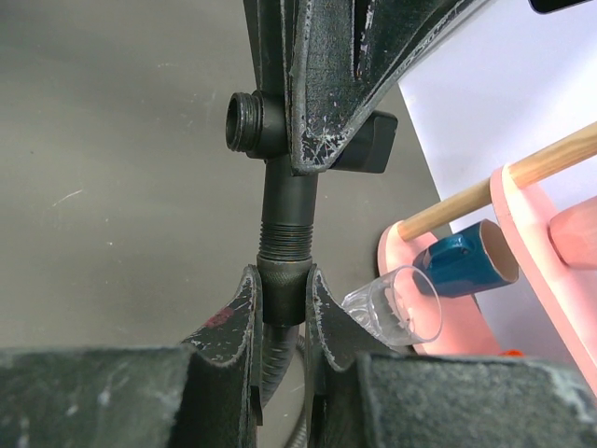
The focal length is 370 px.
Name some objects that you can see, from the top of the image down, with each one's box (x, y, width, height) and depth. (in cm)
1. pink wooden rack: [378, 123, 219, 272]; 39.2 cm
2. pink cup: [548, 197, 49, 73]; 38.5 cm
3. blue mug: [412, 219, 107, 79]; 42.0 cm
4. clear drinking glass: [341, 265, 102, 83]; 44.1 cm

